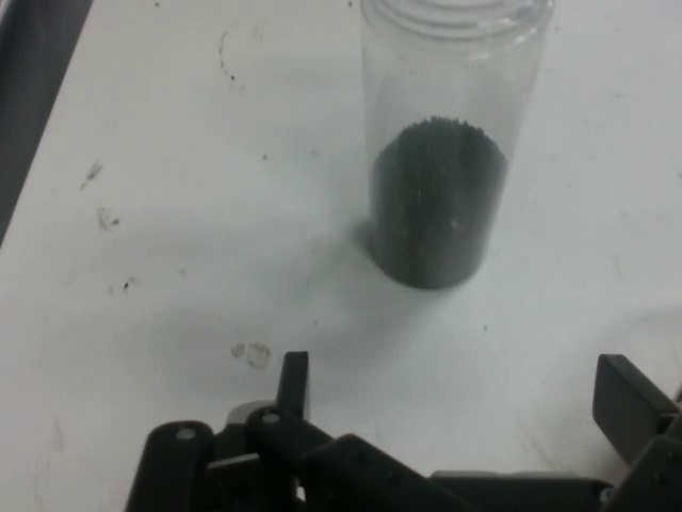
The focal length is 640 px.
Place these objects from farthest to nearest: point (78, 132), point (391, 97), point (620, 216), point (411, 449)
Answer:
point (78, 132)
point (620, 216)
point (411, 449)
point (391, 97)

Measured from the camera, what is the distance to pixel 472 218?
0.290 meters

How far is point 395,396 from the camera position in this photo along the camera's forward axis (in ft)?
1.034

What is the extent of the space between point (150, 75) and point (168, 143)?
63mm

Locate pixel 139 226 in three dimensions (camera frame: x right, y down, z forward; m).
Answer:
(-0.117, -0.017, 0.375)

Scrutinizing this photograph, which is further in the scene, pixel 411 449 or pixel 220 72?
pixel 220 72

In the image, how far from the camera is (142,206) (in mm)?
382

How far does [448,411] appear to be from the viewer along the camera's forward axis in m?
0.310

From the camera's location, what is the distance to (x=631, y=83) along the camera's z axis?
0.405 meters

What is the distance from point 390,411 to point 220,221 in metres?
0.147

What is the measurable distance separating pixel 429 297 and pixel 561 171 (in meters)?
0.113

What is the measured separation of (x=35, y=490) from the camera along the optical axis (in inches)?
11.97

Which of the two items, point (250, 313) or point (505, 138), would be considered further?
point (250, 313)

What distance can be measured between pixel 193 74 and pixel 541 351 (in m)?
0.284

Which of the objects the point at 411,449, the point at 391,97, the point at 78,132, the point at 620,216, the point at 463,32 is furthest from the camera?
the point at 78,132

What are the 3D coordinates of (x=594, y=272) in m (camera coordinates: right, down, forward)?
(0.133, 0.009, 0.341)

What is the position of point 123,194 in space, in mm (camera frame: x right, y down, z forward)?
(-130, -36, 388)

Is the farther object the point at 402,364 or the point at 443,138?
the point at 402,364

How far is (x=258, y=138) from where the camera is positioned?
0.403 m

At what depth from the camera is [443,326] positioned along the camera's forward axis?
33.2cm

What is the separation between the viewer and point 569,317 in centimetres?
33.0

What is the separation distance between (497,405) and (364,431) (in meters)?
0.064

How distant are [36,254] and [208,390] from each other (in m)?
0.135
